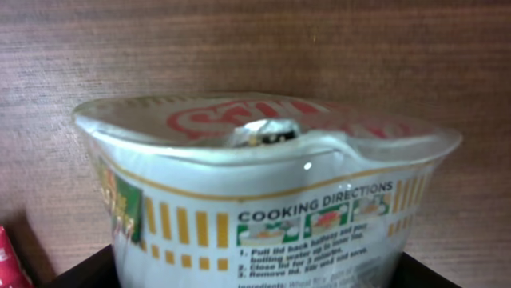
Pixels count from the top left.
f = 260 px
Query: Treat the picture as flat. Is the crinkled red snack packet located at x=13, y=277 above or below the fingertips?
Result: below
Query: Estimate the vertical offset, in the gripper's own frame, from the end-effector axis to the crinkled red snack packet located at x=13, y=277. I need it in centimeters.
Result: down: 4.7 cm
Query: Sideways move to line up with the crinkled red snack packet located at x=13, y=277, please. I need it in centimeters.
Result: left: 12.4 cm
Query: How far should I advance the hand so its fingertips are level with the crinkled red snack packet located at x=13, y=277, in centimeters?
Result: approx. 2.0 cm
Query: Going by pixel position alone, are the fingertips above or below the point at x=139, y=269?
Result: above
